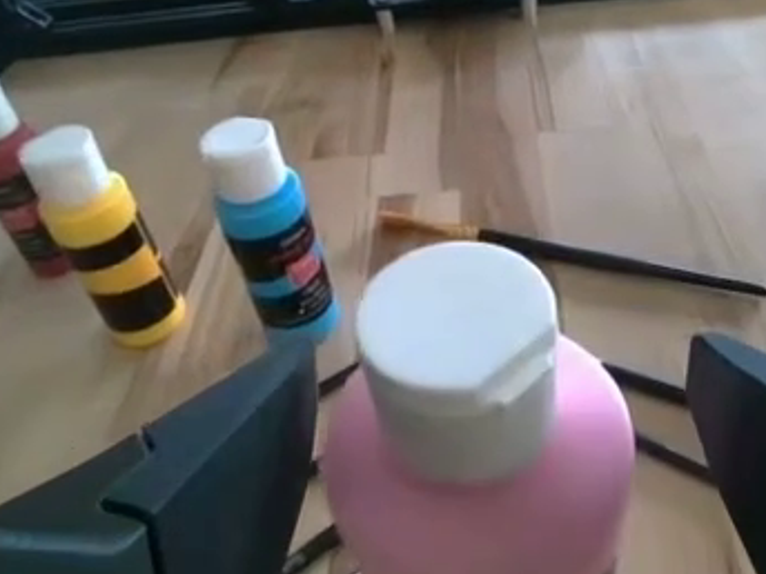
the white cap at (x=457, y=319) physical width = 0.024m
the yellow bottle at (x=90, y=214) physical width = 0.031m
the yellow bottle at (x=90, y=214) len = 0.100m
farther one between the pink bottle at (x=475, y=468) and the yellow bottle at (x=90, y=214) = the yellow bottle
